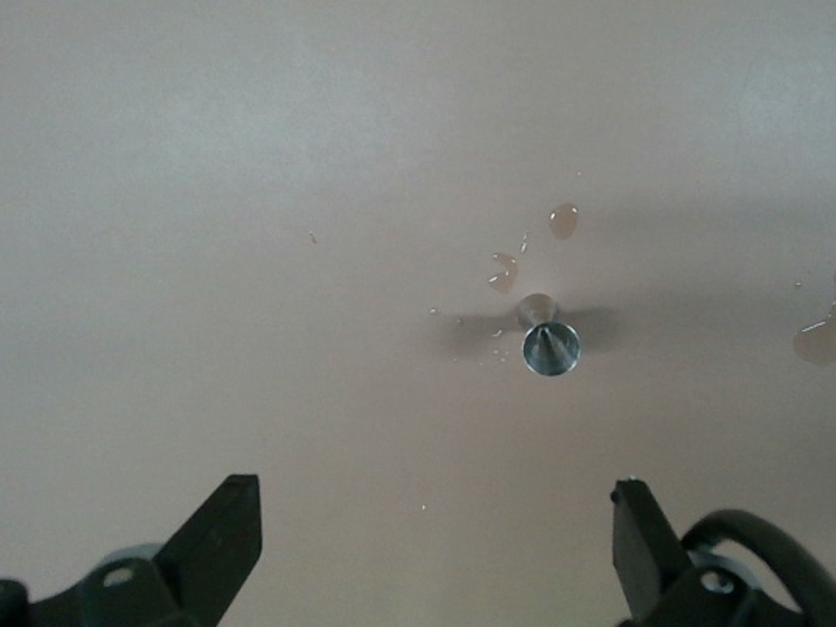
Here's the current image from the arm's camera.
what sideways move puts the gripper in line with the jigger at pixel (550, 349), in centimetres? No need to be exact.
right 7 cm
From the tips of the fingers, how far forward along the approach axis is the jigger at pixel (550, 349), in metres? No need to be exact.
approx. 0.34 m
